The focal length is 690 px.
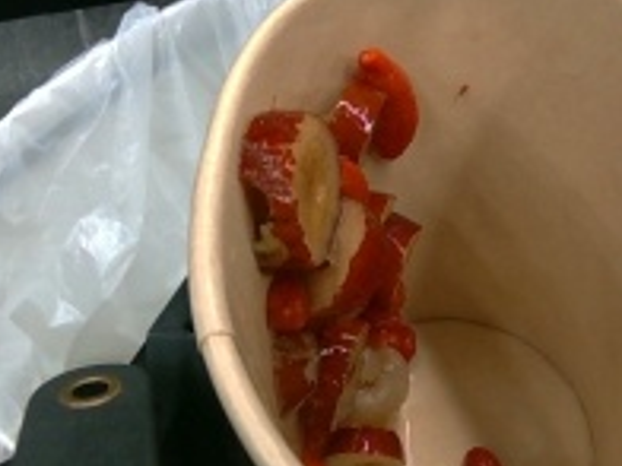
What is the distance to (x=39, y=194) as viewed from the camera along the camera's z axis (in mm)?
244

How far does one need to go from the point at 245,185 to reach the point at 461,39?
2.05 inches

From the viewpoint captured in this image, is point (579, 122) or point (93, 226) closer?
point (579, 122)

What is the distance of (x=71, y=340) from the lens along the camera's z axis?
10.25 inches

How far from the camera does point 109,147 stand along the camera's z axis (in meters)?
0.259

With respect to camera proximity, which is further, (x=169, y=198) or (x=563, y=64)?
(x=169, y=198)

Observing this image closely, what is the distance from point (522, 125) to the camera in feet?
0.409

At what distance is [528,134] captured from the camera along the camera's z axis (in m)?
0.125

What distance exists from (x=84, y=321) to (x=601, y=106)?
0.207 metres

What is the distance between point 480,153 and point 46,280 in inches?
6.75

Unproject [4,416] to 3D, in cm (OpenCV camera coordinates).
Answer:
(-7.2, 4.4, 17.6)

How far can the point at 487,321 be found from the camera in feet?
0.550

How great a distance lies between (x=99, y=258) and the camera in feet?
0.858

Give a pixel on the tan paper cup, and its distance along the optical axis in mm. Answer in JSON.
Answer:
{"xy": [556, 233], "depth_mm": 135}

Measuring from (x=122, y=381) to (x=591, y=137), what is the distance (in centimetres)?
8.3

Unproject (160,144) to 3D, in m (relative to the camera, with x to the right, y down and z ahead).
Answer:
(-0.057, -0.035, 0.276)

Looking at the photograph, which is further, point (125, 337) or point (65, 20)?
point (65, 20)

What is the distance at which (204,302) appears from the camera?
7.0 centimetres
